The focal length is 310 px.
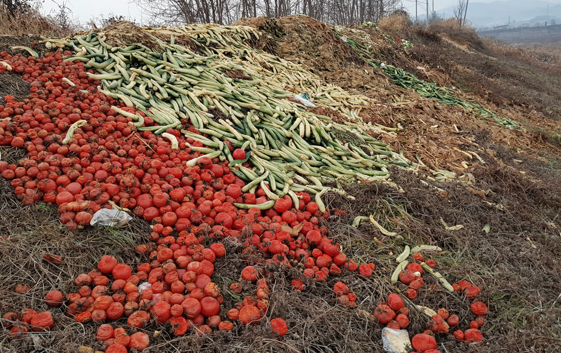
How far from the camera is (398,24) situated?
19969 mm

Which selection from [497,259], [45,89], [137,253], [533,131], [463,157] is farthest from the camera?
[533,131]

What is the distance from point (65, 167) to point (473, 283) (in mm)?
4026

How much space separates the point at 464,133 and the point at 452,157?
190 centimetres

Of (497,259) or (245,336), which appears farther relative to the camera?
(497,259)

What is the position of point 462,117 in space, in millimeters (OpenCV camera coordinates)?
(4924, -1586, 8281)

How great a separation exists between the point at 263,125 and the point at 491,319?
3592 millimetres

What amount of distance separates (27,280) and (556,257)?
5009 mm

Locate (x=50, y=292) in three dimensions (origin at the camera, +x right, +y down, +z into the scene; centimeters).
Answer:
(-165, 83, 219)

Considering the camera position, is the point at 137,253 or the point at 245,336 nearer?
the point at 245,336

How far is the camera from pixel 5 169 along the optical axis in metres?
2.94

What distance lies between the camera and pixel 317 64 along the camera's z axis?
9531mm

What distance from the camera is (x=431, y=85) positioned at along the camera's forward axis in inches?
434

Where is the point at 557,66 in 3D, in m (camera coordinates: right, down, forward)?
(19.92, -7.92, 21.98)

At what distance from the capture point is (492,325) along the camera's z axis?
2.46 m

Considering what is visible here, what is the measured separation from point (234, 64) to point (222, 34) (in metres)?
1.92

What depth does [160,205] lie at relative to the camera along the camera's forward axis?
2.98m

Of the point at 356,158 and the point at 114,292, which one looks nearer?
the point at 114,292

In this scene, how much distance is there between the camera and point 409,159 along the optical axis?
5.24 metres

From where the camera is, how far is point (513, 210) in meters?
4.14

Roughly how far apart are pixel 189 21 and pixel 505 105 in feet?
49.1

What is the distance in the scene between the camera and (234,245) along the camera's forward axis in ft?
9.27

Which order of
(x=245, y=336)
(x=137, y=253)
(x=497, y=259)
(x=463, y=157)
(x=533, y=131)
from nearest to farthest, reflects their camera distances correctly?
(x=245, y=336) → (x=137, y=253) → (x=497, y=259) → (x=463, y=157) → (x=533, y=131)
